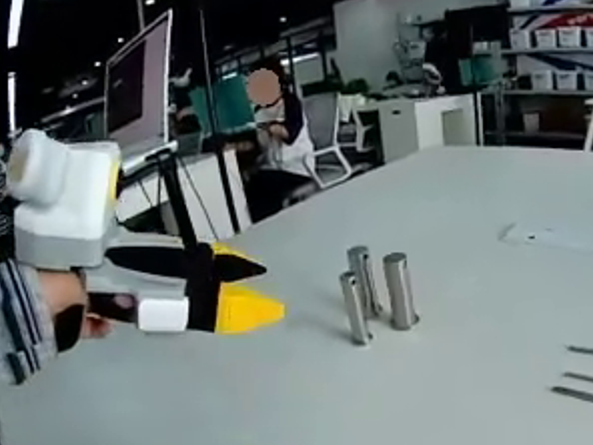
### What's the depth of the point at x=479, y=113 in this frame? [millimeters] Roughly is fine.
Approximately 3872mm

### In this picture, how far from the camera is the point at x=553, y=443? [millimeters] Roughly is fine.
Approximately 186mm

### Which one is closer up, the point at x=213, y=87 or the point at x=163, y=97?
The point at x=163, y=97

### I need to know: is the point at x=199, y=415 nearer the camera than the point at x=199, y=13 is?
Yes

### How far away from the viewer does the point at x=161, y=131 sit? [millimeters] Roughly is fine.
Approximately 724mm

